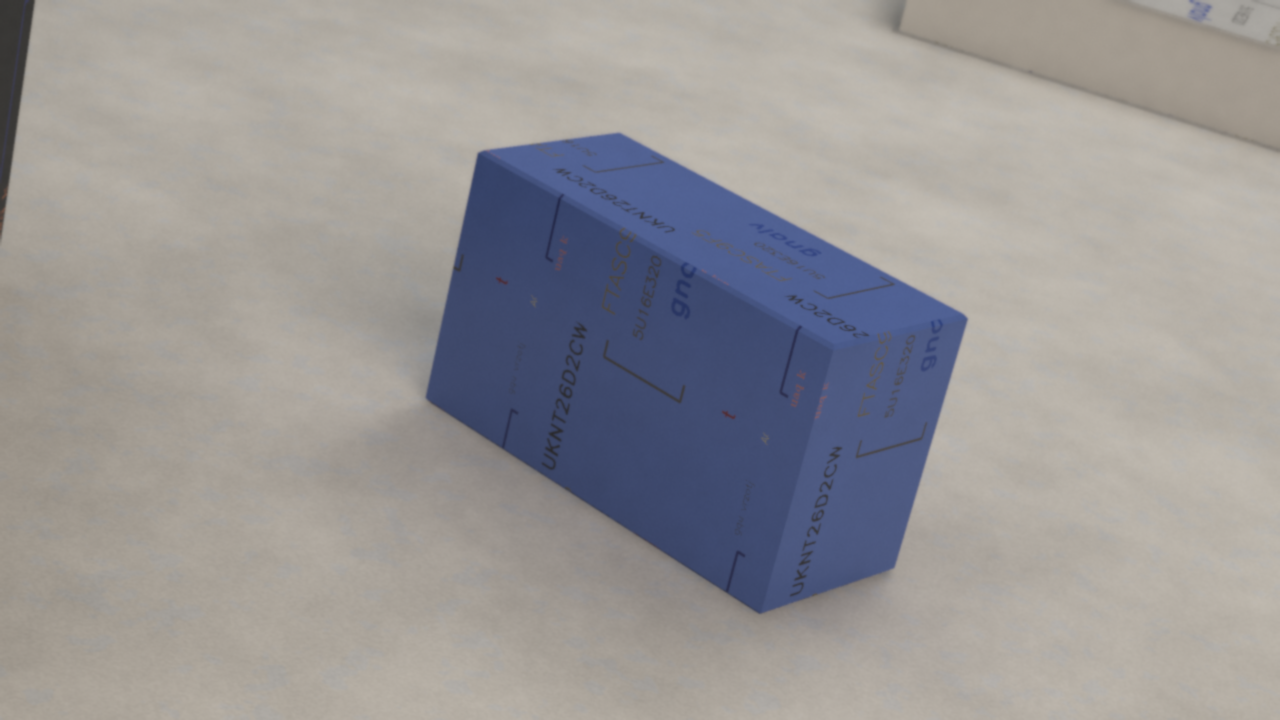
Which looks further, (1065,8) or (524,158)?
(1065,8)

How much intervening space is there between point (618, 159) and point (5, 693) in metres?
0.179

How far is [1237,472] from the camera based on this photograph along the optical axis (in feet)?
2.017

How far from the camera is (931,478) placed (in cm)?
57.4

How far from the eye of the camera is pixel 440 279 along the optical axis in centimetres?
61.3

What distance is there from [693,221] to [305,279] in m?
0.112

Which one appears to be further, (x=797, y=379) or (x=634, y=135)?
(x=634, y=135)

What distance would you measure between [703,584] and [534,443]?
4.8 cm

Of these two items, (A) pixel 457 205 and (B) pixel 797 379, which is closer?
(B) pixel 797 379

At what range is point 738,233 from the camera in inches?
20.50

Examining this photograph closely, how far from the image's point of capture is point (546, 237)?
1.715 feet

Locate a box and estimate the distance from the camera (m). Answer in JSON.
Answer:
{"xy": [692, 365], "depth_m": 0.502}

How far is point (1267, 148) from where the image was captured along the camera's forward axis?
2.833 feet

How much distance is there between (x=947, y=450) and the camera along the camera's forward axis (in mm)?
589

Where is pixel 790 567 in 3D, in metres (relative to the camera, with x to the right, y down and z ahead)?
(0.027, 0.038, 0.501)

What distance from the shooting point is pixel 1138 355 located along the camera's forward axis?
669 millimetres

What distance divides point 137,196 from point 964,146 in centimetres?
27.3

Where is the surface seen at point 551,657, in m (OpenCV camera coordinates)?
(-0.015, 0.051, 0.470)
